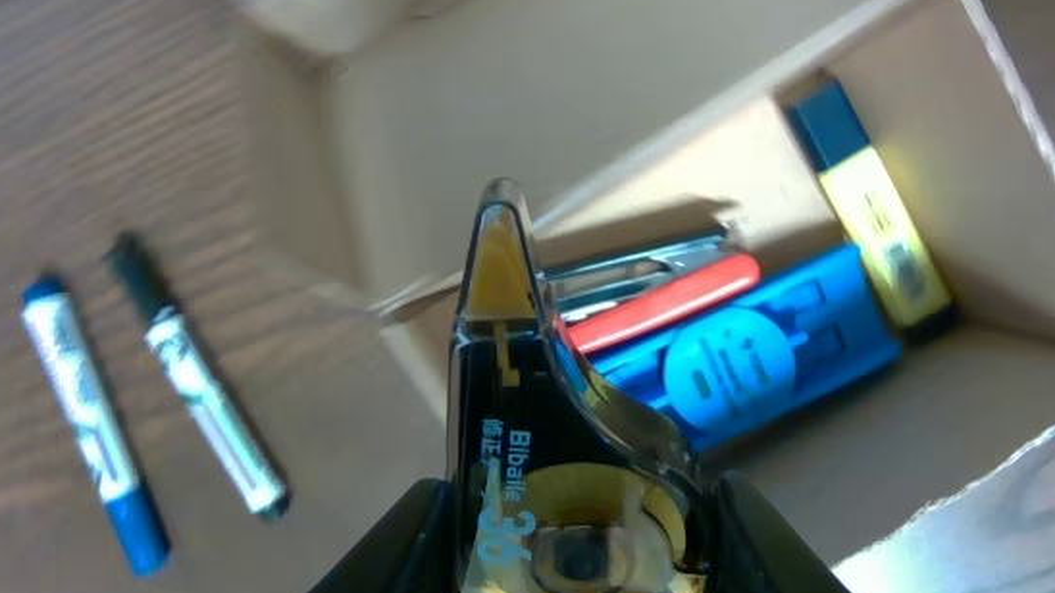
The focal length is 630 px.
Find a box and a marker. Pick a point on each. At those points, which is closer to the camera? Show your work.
Box: at (595, 66), depth: about 19.9 cm
Marker: at (49, 312), depth: about 27.0 cm
Comparison: 19.9 < 27.0
Closer to the camera: box
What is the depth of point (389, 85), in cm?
23.4
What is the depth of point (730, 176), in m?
0.272
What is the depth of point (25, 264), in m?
0.282
